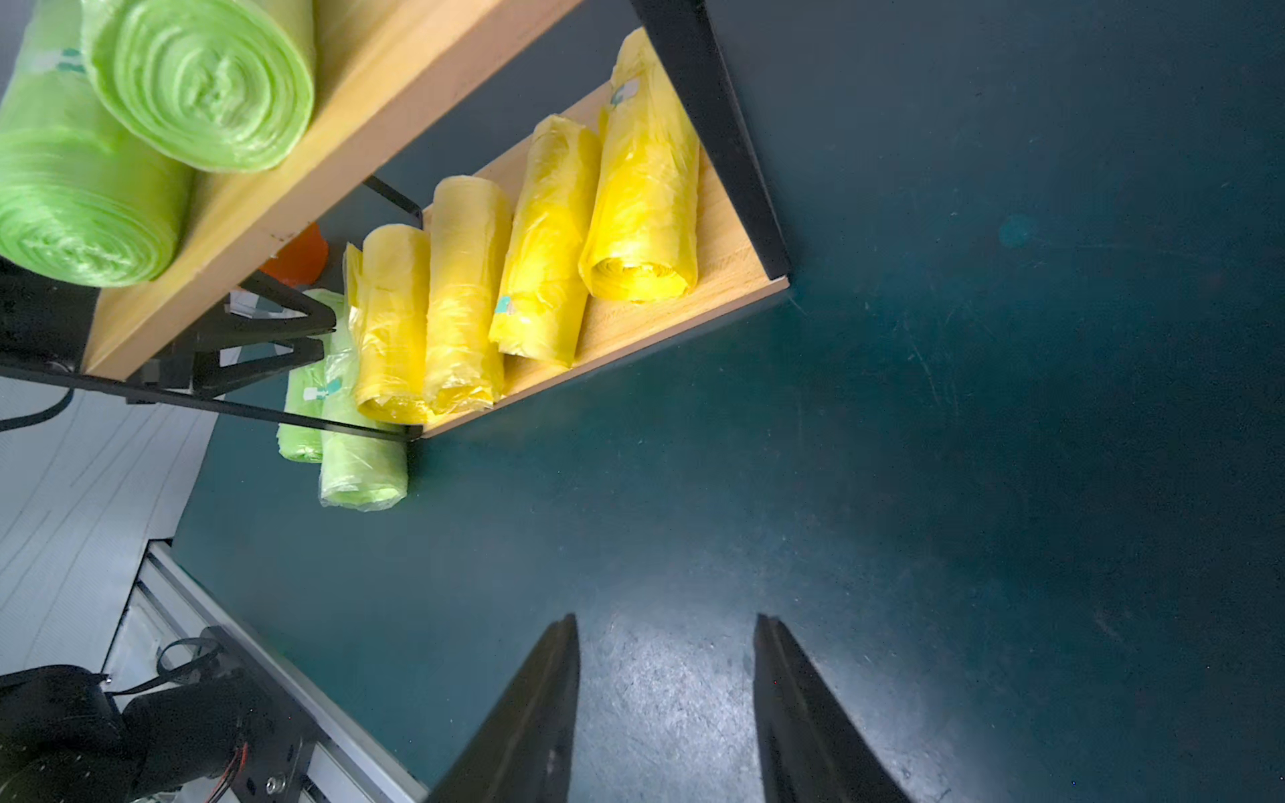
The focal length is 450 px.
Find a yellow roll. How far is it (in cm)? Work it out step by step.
Location: (537, 319)
Edge pixels: (529, 357), (579, 124)
Size in the image = √((579 − 529)² + (357 − 124)²) = 238 px
Physical size ≈ 13.7 cm
Distance = focal length × physical size ÷ size in the image = 450 × 13.7 ÷ 238 = 25.9 cm
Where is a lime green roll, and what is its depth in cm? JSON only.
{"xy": [198, 68], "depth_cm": 11.9}
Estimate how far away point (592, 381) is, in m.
0.292
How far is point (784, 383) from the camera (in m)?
0.234
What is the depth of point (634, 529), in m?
0.254
